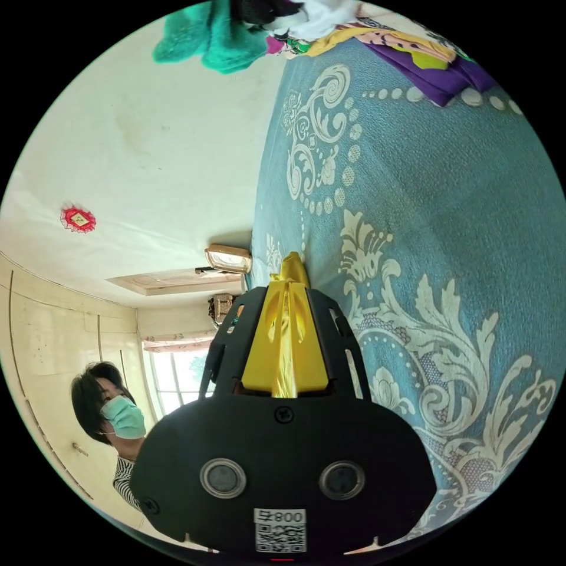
Q: what is distance of point (206, 277) to the camera
A: Close to 251cm.
Q: Range to point (152, 179)?
A: About 55cm.
Q: Check whether the distance from the camera to point (160, 297) exceeds 100cm.
A: yes
Q: What's the depth to point (194, 349)?
A: Approximately 363cm.
Q: How far away from the viewer does point (170, 372) sit?
A: I'd say 362cm.
Q: Say the depth of point (398, 305).
A: Depth: 12cm.
